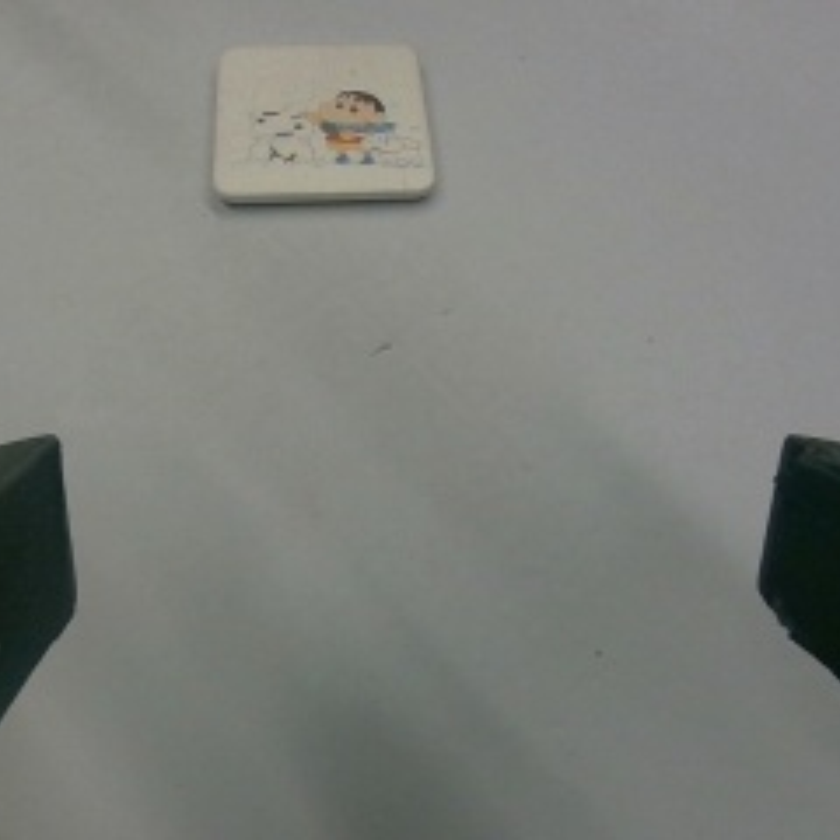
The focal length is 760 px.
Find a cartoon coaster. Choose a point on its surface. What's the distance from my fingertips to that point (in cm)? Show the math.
Where the fingertips would meet: pixel (409, 463), depth: about 11.2 cm
Cartoon coaster: pixel (320, 113), depth: about 20.7 cm
Ahead = object depth - fingertip depth = 20.7 - 11.2 = 9.5 cm
Right of the fingertips: about -1.7 cm
Down from the fingertips: about -9.0 cm
Straight-line distance = sqrt(ahead^2 + right^2 + down^2) = sqrt(9.5^2 + (-1.7)^2 + (-9.0)^2) = 13.2 cm
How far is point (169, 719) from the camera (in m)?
0.14
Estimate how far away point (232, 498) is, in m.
0.16
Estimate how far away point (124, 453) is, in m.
0.17
